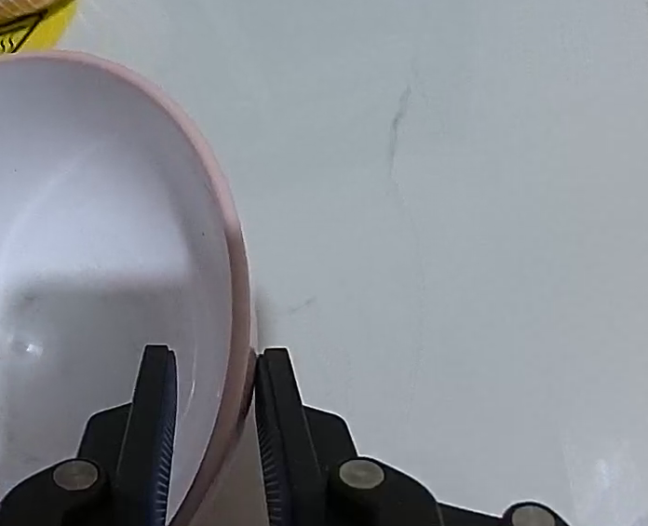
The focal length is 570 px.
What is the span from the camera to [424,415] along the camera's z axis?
18.4cm

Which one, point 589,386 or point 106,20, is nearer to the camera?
point 589,386

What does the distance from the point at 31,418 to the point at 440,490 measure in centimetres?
13.8

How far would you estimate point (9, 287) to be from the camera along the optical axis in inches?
6.86

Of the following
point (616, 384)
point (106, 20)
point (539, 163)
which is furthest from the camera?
point (106, 20)

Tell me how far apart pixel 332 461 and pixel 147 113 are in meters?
0.09

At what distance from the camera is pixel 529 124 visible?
21.8 cm

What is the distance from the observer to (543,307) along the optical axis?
0.629 ft

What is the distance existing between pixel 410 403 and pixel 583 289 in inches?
2.91

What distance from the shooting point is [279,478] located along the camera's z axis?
84 mm

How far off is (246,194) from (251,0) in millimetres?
112

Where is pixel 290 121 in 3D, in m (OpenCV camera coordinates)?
(-0.013, -0.058, 0.233)

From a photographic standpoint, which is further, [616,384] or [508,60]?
[508,60]

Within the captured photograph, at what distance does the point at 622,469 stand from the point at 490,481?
48 millimetres

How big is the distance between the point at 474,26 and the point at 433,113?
0.05 meters

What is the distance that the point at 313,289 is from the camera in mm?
205

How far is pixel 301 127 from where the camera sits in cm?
23.1

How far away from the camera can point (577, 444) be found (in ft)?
0.57

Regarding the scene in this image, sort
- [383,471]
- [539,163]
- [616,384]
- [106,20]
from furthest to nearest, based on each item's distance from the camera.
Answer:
[106,20]
[539,163]
[616,384]
[383,471]

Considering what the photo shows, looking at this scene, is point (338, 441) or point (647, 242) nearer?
point (338, 441)

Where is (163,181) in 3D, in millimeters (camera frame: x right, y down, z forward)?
(-42, -22, 146)

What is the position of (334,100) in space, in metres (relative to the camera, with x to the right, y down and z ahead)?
(0.006, -0.068, 0.234)

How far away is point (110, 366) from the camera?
0.17m
